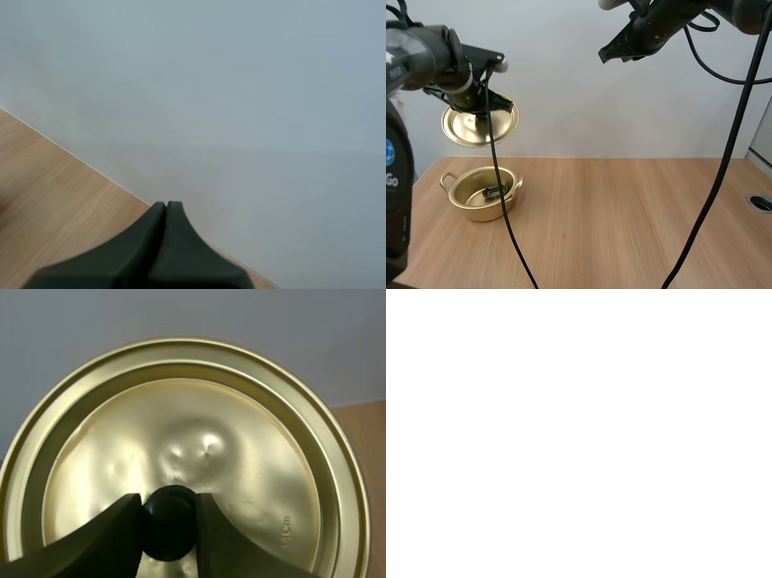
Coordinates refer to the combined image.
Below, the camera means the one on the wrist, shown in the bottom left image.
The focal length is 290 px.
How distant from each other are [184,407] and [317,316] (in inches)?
6.96

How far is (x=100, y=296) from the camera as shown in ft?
0.74

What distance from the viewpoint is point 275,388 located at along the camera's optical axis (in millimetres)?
150

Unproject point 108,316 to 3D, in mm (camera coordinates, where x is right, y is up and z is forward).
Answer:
(-71, 98, 244)

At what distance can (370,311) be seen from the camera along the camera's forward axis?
9.99 inches

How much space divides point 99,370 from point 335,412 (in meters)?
0.33

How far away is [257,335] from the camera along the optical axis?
0.27 m

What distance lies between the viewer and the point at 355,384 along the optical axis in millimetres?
352

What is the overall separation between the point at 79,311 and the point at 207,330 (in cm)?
10.9

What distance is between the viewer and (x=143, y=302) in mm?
233

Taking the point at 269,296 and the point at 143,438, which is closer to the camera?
the point at 143,438

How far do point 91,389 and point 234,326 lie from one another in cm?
15.8

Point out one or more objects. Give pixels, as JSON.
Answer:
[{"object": "black knob", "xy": [168, 526]}, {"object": "gold lid", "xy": [255, 446]}]

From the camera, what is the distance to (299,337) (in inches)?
10.93

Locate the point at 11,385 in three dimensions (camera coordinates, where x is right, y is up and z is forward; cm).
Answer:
(-19.7, 5.2, 31.8)

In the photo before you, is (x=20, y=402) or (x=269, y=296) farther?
(x=20, y=402)

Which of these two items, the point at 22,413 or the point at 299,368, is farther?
the point at 22,413

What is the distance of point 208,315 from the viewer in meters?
0.25
